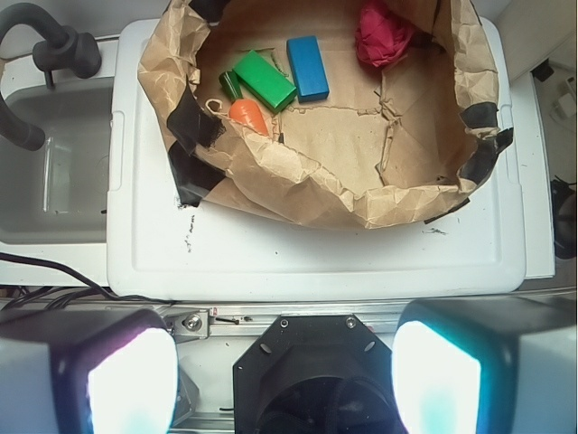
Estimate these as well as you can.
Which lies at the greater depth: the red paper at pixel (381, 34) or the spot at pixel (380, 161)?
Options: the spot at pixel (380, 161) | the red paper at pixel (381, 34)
the spot at pixel (380, 161)
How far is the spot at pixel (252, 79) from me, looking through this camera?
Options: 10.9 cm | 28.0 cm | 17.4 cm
28.0 cm
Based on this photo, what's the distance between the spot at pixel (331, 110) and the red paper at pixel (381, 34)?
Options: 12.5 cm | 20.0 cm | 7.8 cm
7.8 cm
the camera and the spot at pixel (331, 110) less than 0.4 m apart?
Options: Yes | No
Yes
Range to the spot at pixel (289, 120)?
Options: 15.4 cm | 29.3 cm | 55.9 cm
29.3 cm
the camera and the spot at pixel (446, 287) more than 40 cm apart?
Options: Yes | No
No
